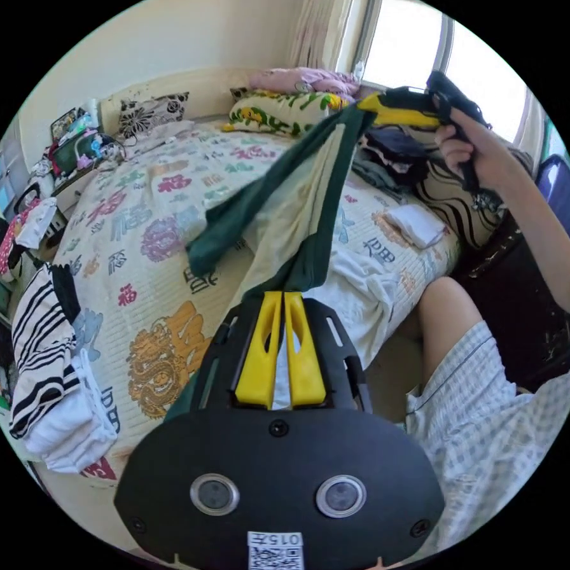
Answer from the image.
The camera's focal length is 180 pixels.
What's the distance from my viewpoint to point (177, 240)?
Answer: 475 mm
Compute the depth of point (391, 218) in camera coordinates.
Answer: 657 mm
Point (385, 319) from point (408, 184), distance?
Answer: 950 mm
Please tell me the depth of point (385, 319) as seen from the camera.
Answer: 415 mm
How far off is point (380, 208) from whoever took this picture?
Answer: 724 mm
